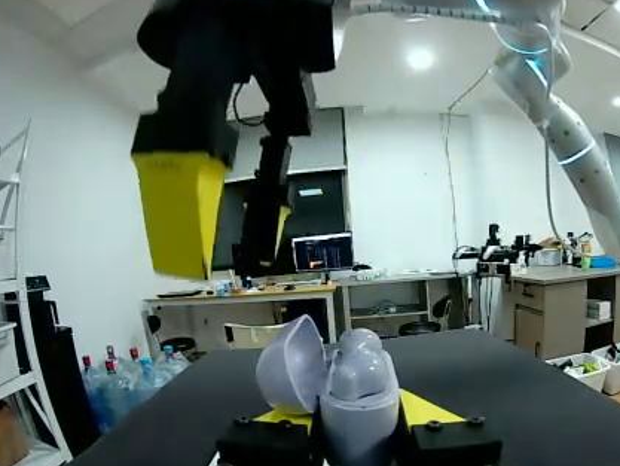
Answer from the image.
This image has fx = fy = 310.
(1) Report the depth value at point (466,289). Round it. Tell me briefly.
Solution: It's 8 feet away.
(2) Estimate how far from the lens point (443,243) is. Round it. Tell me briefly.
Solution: I'd say 9 feet.
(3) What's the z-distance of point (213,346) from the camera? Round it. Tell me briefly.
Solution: Maybe 9 feet.
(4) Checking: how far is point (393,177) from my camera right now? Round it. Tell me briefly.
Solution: Approximately 10 feet.
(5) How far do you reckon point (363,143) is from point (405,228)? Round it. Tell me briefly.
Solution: That's roughly 3 feet.
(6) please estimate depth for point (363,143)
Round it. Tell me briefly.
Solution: Looks like 10 feet.
